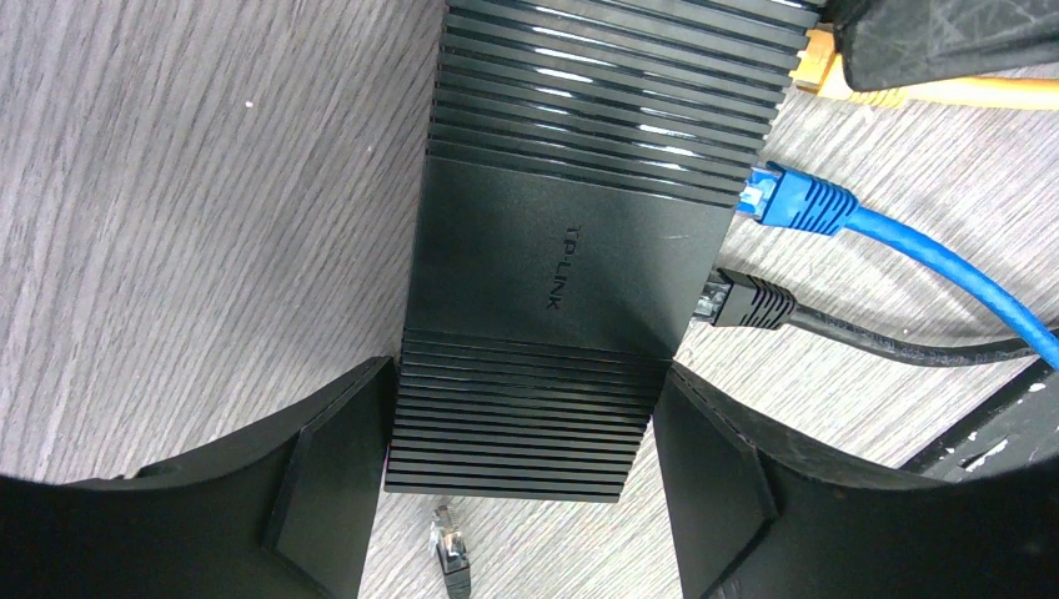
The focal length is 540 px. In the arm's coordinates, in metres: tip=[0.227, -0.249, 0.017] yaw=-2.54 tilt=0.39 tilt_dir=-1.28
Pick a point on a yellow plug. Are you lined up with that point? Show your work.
Yellow plug: pixel (990, 92)
Spot straight below the gripper: (517, 366)
Offset right in the picture ≈ 0.103 m
Offset up in the picture ≈ 0.072 m
Picture right, in the arm's axes = (cos(yaw), sin(yaw)) = (cos(-2.54), sin(-2.54)) = (-0.824, -0.566)
Picture up, in the arm's axes = (-sin(yaw), cos(yaw)) = (0.566, -0.824)
Move = offset right * picture right + offset up * picture up = 0.103 * (-0.824, -0.566) + 0.072 * (0.566, -0.824) = (-0.044, -0.118) m
Target = tip + move = (0.227, -0.249) + (-0.044, -0.118) = (0.183, -0.367) m
Length of the move = sqrt((-0.044)^2 + (-0.118)^2) = 0.126 m
Lined up (within 0.02 m)? 0.126 >= 0.02, so no
